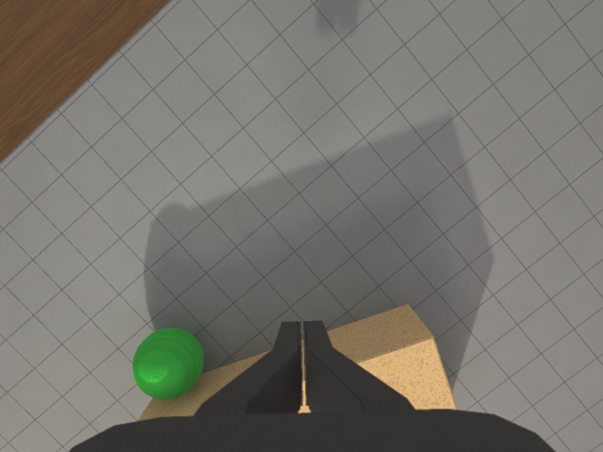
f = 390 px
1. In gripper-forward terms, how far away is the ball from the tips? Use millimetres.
29 millimetres.
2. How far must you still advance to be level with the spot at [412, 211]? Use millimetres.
Around 60 millimetres forward.
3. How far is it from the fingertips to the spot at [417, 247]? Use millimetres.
The spot at [417, 247] is 91 millimetres away.
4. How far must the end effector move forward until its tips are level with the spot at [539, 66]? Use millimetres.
58 millimetres ahead.
